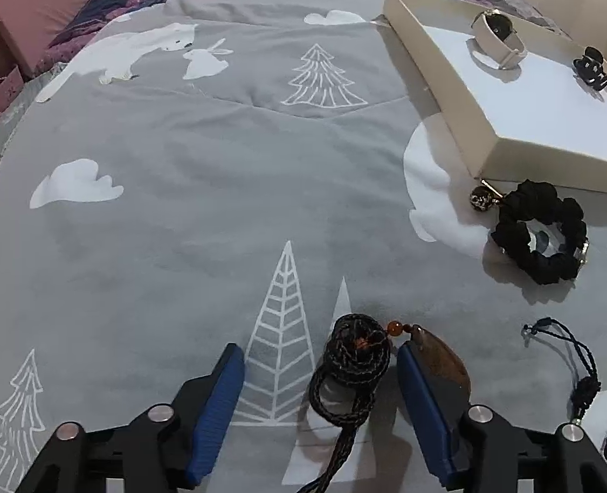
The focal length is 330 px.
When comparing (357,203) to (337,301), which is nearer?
(337,301)

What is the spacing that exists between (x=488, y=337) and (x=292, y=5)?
341 millimetres

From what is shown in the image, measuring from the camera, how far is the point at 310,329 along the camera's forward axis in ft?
0.424

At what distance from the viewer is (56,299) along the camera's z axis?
0.130 m

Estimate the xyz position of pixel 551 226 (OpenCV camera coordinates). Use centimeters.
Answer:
(14.4, -1.4, 15.5)

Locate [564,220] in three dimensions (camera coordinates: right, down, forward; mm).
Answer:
(146, -18, 146)

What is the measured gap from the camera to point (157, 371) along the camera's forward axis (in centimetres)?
11.8

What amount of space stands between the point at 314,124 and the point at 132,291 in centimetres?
13.2

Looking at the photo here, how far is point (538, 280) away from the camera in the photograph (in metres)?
0.134

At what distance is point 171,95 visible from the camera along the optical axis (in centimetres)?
20.2

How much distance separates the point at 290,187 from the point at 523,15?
136.7 centimetres

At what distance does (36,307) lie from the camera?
12.8cm

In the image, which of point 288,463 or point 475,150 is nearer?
point 288,463

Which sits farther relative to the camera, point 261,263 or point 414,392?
point 261,263

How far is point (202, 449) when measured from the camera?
0.215 feet

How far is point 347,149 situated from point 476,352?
12.2 centimetres

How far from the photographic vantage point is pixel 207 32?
251mm
